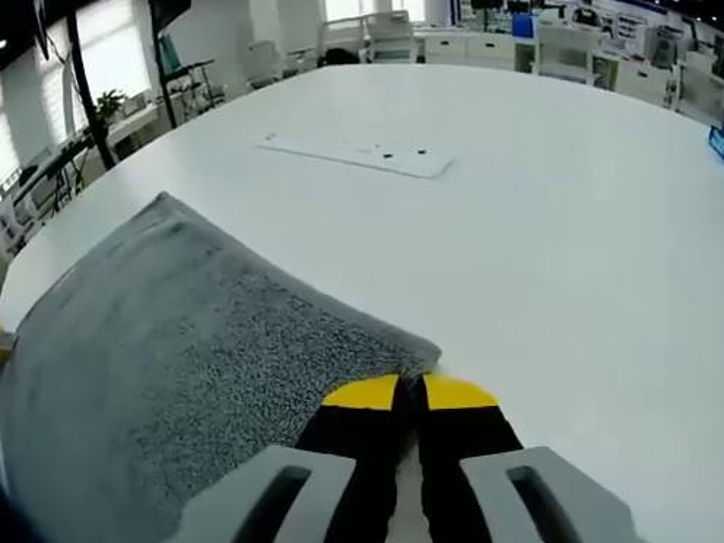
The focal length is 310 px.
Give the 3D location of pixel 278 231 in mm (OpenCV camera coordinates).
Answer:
(-63, -29, 226)

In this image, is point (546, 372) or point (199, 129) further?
point (199, 129)

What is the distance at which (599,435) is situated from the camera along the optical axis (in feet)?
0.286

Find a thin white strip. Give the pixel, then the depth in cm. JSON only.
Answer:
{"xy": [356, 155], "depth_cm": 30.0}

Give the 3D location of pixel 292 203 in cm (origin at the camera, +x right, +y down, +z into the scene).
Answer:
(-5.9, -5.6, 25.1)

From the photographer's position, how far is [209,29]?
10.248 feet

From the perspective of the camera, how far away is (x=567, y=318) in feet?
0.431

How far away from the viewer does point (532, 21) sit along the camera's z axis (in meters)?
1.865

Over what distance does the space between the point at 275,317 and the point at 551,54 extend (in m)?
2.576

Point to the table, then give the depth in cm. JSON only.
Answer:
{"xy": [605, 248], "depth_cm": 15.6}

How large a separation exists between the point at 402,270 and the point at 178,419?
0.486ft

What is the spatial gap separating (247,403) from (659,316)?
0.219 m

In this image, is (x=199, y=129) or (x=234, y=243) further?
(x=199, y=129)

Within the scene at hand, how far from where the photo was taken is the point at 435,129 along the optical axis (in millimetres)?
327

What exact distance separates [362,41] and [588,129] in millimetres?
2659

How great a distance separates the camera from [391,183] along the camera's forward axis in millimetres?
248

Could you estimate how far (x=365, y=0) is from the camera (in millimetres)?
4079

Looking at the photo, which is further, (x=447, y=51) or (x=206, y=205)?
(x=447, y=51)

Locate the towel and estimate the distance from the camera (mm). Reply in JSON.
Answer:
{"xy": [181, 351], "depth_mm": 149}

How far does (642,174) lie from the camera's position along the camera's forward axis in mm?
206
